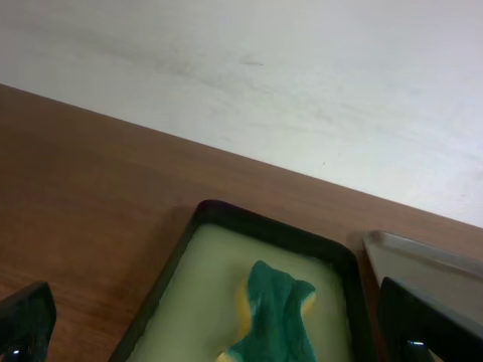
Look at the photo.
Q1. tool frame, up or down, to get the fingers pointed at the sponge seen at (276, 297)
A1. down

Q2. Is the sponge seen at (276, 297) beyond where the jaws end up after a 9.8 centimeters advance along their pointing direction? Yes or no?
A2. yes

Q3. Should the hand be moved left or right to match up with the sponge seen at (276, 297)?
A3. right

